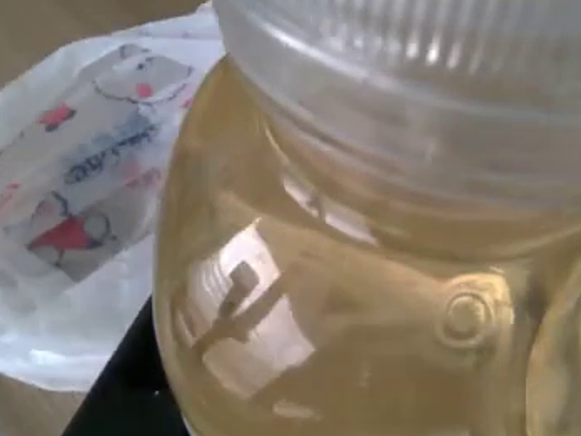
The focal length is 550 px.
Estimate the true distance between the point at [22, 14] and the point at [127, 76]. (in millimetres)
About 159 mm, straight-line.

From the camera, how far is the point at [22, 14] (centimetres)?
Somewhere near 55.8 cm.

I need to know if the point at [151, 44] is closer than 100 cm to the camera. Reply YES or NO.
YES

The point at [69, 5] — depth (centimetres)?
I'd say 56.9 cm.

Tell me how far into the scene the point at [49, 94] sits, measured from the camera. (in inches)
Roughly 18.2 in.

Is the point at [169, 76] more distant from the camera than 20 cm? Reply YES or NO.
YES

